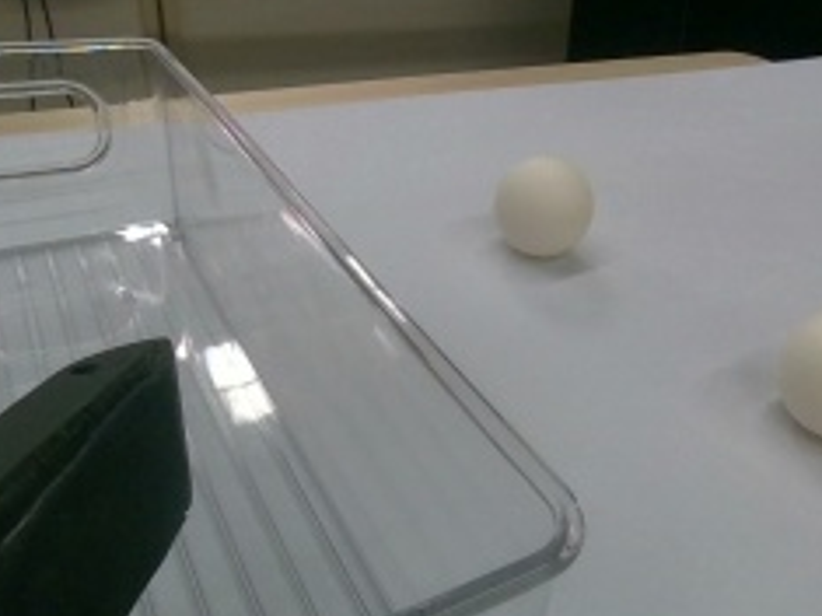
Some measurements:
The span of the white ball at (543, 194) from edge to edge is 38mm.
